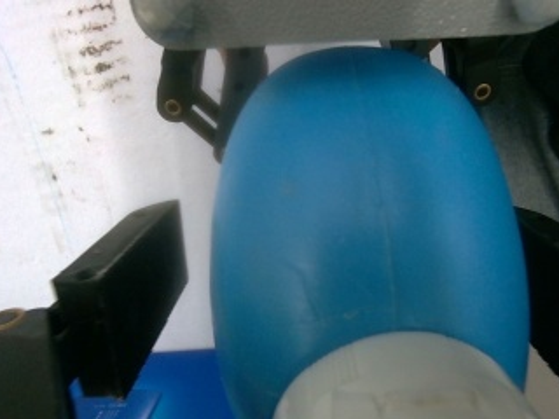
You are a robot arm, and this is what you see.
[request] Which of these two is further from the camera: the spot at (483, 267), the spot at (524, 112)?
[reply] spot at (524, 112)
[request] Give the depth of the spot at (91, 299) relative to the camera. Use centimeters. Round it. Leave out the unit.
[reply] 7
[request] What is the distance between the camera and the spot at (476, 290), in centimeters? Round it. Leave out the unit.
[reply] 6
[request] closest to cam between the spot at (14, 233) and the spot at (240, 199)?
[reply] spot at (240, 199)
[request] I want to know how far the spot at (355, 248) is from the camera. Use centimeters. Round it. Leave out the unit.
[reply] 6
